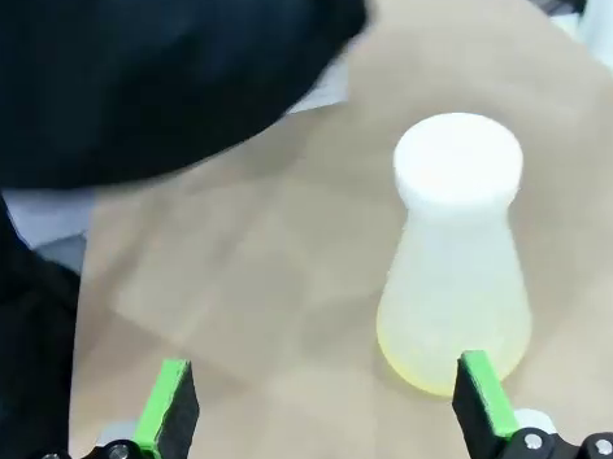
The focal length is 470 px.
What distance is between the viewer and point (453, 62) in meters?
0.49

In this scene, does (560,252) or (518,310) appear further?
(560,252)

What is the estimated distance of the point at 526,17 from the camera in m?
0.52

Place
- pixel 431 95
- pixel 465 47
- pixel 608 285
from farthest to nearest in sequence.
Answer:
pixel 465 47 → pixel 431 95 → pixel 608 285

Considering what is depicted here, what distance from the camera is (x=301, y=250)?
14.96 inches

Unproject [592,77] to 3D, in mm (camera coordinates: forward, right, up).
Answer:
(425, 308, 168)

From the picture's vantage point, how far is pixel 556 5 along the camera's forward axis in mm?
2006

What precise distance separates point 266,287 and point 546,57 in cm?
39.8

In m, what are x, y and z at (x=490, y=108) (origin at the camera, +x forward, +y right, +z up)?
(0.431, 0.181, 0.121)

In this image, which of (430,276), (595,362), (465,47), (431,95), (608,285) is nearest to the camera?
(430,276)

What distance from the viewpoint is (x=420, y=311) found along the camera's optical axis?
229mm

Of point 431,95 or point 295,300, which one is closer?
point 295,300

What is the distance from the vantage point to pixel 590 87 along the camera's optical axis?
0.42 m

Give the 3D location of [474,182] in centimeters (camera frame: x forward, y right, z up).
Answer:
(17.1, 6.4, 1.8)

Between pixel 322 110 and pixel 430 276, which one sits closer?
pixel 430 276

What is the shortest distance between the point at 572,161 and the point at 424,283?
25.1 cm

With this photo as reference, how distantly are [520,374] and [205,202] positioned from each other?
31.3 cm

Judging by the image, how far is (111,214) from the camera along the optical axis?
1.546ft

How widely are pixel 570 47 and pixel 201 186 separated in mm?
448

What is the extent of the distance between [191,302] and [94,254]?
14.1 cm

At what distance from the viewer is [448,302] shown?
0.21 metres

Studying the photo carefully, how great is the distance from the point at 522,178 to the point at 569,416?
20.4 cm

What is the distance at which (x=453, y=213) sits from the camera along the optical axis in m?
0.17
